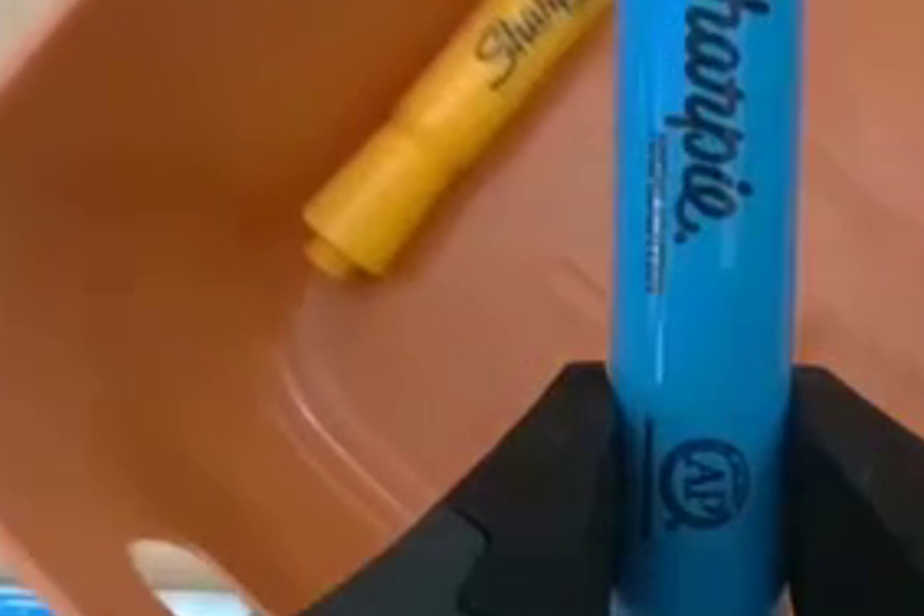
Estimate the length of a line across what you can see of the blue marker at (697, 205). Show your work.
Real size ~ 1.6 cm
Endpoints: (617, 204), (794, 207)
Apparent size = sqrt((794 - 617)**2 + (207 - 204)**2) = 177 px
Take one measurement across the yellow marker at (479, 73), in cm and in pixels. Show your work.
Real size ~ 1.7 cm
Endpoints: (447, 46), (520, 107)
Apparent size = sqrt((520 - 447)**2 + (107 - 46)**2) = 95 px
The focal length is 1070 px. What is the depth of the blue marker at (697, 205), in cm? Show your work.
Distance = focal length * real size / apparent size = 1070 * 1.6 / 177 = 9.7 cm
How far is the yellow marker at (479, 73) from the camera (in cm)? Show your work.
Distance = focal length * real size / apparent size = 1070 * 1.7 / 95 = 19.1 cm
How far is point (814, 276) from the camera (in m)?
0.20
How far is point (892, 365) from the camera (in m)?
0.19
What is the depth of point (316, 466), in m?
0.20
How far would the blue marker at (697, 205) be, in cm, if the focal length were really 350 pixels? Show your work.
Distance = focal length * real size / apparent size = 350 * 1.6 / 177 = 3.2 cm
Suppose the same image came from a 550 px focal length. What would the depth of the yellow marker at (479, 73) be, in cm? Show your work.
Distance = focal length * real size / apparent size = 550 * 1.7 / 95 = 9.8 cm
